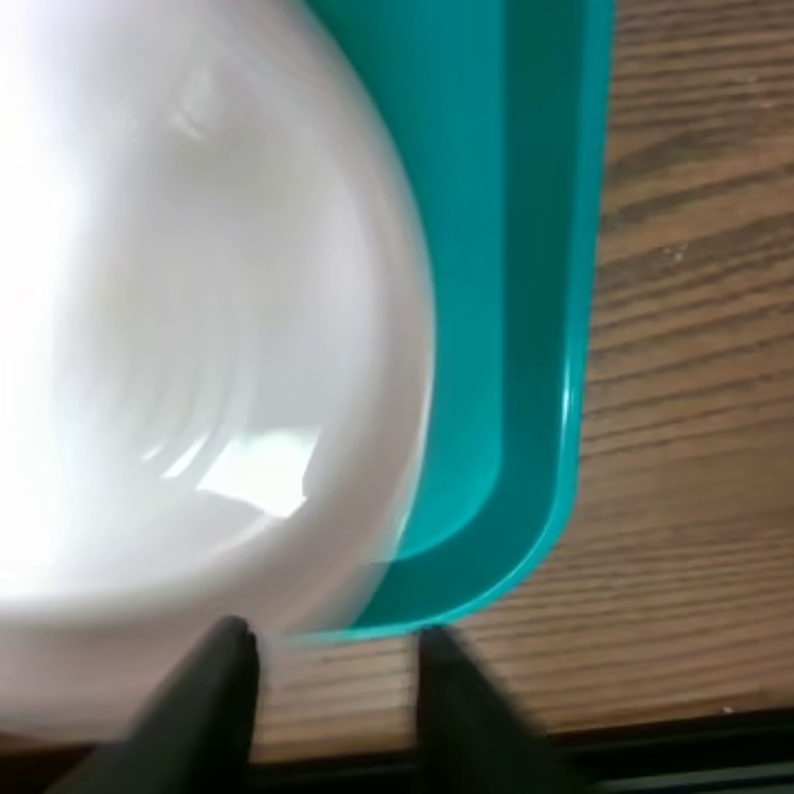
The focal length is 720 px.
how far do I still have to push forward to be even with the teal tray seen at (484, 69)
8.5 centimetres
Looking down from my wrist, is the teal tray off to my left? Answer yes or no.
no
